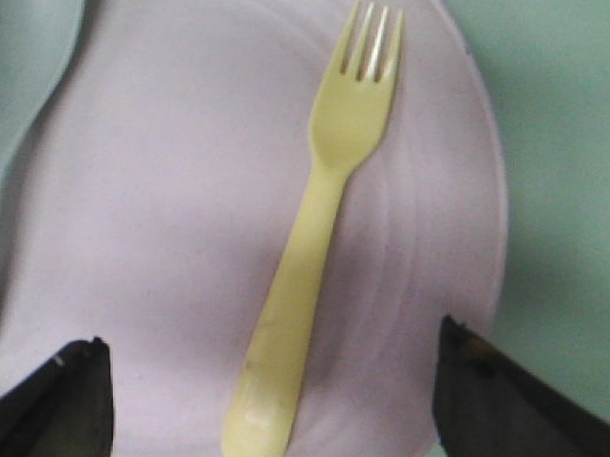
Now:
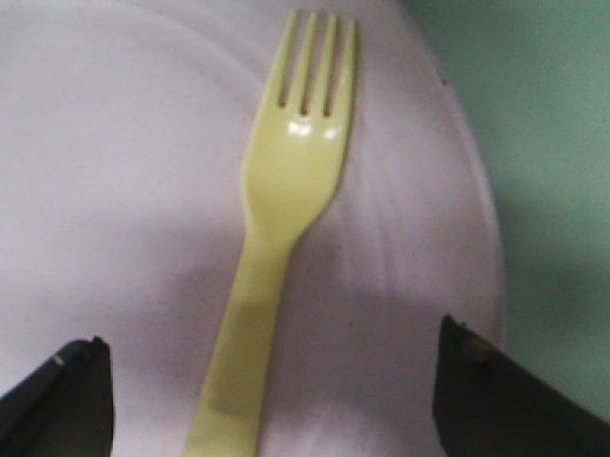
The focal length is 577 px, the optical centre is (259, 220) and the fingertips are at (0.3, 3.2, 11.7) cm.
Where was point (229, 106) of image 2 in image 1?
[301, 73]
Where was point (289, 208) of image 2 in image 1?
[345, 147]
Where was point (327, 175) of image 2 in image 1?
[375, 123]
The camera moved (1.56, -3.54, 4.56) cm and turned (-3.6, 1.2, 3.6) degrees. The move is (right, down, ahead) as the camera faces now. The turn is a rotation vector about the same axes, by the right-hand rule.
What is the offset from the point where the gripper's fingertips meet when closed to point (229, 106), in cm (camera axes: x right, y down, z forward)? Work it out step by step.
Match in image 1: (301, 73)
Lens distortion: small
Without the rotation = (301, 73) rotated by (3.6, -1.2, -3.6) degrees = (279, 32)
Disparity in y = 32 − 106 = -74 px
Pixels from centre = 32 − 220 = -188 px
Depth = (focal length × move down − pixels from centre × move ahead) / disparity = (577 × (-3.54) − (-188) × 4.56) / (-74) = (-2042.58 − (-857.28)) / (-74) = -1185.3 / (-74) = 16.0 cm
Right of the camera = (x − centre x) × depth / focal length = (229 − 259) × 16.0 / 577 = -0.8 cm
Down from the camera = (y − centre y) × depth / focal length = (106 − 220) × 16.0 / 577 = -3.2 cm
From the fingertips = (right, down, depth) − fingertips = (-0.8, -3.2, 16.0) − (0.3, 3.2, 11.7) = (-1.1, -6.4, 4.3) cm
Between the fingers? no
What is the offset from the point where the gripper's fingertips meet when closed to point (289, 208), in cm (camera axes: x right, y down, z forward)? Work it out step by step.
Match in image 1: (345, 147)
Lens distortion: small
Without the rotation = (345, 147) rotated by (3.6, -1.2, -3.6) degrees = (328, 105)
Disparity in y = 105 − 208 = -103 px
Pixels from centre = 105 − 220 = -115 px
Depth = (focal length × move down − pixels from centre × move ahead) / disparity = (577 × (-3.54) − (-115) × 4.56) / (-103) = (-2042.58 − (-524.4)) / (-103) = -1518.18 / (-103) = 14.7 cm
Right of the camera = (x − centre x) × depth / focal length = (289 − 259) × 14.7 / 577 = 0.8 cm
Down from the camera = (y − centre y) × depth / focal length = (208 − 220) × 14.7 / 577 = -0.3 cm
From the fingertips = (right, down, depth) − fingertips = (0.8, -0.3, 14.7) − (0.3, 3.2, 11.7) = (0.5, -3.5, 3.0) cm
Between the fingers? no
